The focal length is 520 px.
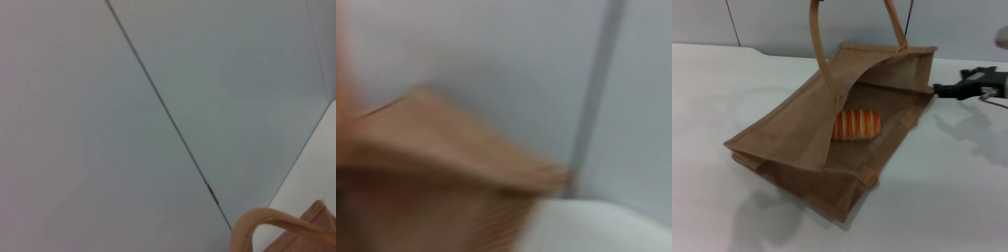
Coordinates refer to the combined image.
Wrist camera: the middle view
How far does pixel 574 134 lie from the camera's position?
0.38 metres

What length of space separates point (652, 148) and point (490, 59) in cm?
13.1

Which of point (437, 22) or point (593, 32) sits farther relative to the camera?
point (437, 22)

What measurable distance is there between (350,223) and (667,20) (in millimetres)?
241

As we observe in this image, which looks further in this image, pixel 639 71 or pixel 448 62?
pixel 448 62

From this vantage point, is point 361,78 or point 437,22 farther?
point 361,78

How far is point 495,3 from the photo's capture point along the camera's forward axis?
14.12 inches

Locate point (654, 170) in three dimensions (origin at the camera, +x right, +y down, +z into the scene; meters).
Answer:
(0.103, 0.030, 0.360)

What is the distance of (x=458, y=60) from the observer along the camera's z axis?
1.319ft

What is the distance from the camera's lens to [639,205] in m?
0.38

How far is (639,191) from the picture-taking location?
375mm

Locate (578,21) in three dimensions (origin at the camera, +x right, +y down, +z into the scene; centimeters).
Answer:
(4.8, -6.7, 33.3)

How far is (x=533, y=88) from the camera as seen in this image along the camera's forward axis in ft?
1.24

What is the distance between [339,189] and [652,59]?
23.1cm

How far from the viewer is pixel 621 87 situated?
1.118 feet

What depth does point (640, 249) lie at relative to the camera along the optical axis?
34.8 cm

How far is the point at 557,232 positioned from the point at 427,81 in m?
0.17
